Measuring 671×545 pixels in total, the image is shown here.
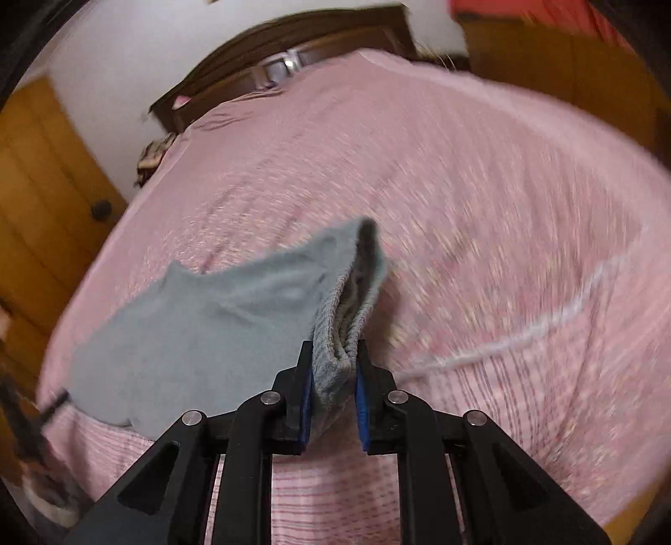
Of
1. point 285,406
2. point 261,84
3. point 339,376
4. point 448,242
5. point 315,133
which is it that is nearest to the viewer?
point 285,406

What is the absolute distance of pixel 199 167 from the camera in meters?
0.771

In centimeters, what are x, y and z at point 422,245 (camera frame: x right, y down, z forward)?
(8.9, -4.0, 25.5)

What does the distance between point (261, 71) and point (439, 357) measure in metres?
2.081

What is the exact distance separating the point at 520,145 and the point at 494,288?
0.290 m

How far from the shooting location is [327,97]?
759 mm

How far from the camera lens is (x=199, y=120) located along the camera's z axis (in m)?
1.275

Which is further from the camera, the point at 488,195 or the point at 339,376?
the point at 488,195

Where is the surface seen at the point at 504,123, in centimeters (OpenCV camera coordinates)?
(32.2, -30.8, 34.6)

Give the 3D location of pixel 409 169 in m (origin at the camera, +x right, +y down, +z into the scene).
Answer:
(0.106, -0.166, 0.341)

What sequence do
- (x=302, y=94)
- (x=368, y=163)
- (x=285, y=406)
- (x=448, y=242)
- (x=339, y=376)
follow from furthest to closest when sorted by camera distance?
1. (x=302, y=94)
2. (x=368, y=163)
3. (x=448, y=242)
4. (x=339, y=376)
5. (x=285, y=406)

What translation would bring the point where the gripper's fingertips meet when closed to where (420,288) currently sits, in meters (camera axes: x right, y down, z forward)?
(0.075, -0.033, 0.098)

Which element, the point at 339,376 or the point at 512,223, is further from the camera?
the point at 512,223

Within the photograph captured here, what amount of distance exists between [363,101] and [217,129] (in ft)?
3.154

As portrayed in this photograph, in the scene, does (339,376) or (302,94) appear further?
(302,94)

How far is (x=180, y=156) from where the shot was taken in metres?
1.097

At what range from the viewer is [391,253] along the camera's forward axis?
264 millimetres

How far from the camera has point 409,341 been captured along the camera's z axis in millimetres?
200

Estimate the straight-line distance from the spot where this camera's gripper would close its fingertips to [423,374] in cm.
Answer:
8.6

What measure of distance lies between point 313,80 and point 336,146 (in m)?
1.095

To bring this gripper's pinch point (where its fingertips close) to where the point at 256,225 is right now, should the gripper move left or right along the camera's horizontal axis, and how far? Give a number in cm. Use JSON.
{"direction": "left", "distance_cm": 12.5}

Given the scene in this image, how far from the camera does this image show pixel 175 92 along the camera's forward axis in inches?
51.27

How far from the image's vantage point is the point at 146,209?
0.773 meters

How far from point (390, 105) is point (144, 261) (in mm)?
723

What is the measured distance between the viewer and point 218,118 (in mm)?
1202

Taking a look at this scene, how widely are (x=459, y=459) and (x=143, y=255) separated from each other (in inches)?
28.16

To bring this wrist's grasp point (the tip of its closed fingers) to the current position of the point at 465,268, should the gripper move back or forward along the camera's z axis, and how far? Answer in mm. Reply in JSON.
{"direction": "forward", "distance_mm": 92}
